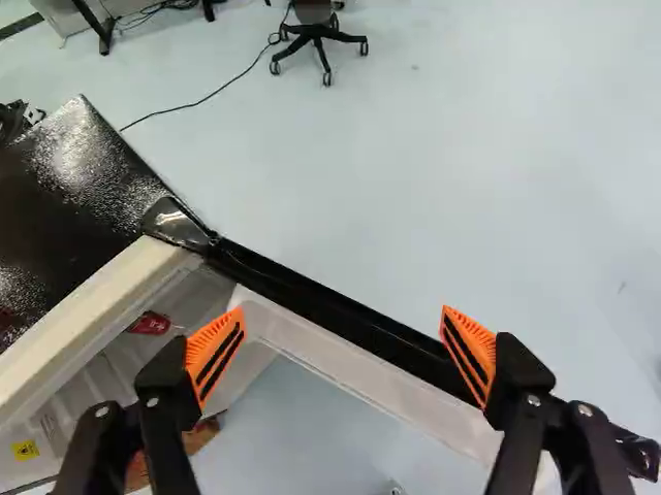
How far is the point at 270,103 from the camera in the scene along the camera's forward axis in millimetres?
1550

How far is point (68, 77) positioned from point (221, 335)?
2.961 metres

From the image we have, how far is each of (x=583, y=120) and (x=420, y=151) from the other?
0.977m

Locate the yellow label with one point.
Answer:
(24,449)

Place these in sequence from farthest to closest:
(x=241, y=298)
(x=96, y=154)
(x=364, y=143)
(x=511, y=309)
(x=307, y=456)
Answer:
1. (x=364, y=143)
2. (x=511, y=309)
3. (x=307, y=456)
4. (x=96, y=154)
5. (x=241, y=298)

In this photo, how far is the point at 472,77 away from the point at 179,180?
6.193ft

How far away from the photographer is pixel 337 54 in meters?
1.696

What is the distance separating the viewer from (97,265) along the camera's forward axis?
27.8 cm

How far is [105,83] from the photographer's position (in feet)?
5.635

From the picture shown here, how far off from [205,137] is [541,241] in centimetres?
188.6

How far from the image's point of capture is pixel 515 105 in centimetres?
144.1

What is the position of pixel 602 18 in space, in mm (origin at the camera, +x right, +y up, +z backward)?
(2045, 1877, -1765)

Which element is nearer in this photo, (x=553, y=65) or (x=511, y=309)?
(x=511, y=309)

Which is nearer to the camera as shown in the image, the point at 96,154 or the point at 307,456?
the point at 96,154

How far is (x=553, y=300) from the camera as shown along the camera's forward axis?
3.356ft

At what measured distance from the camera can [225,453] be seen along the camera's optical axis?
86.1 centimetres

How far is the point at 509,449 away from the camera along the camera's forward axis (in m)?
0.086

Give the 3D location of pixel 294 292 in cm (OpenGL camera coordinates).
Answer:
(-4.9, -3.7, -26.5)
